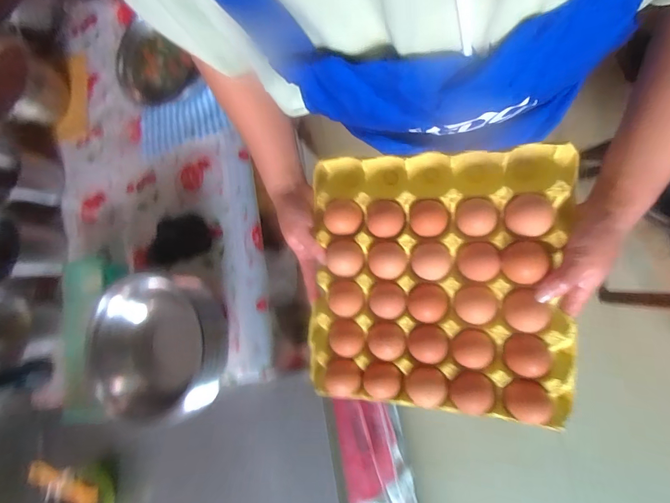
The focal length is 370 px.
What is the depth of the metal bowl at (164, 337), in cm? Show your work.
Opposite edges: (149, 271), (149, 421)
Physical span: about 24.9 cm
Span in the image = 421 - 271 = 150 px
Distance from the camera = focal length * physical span / span in the image = 370 * 24.9 / 150 = 61.4 cm
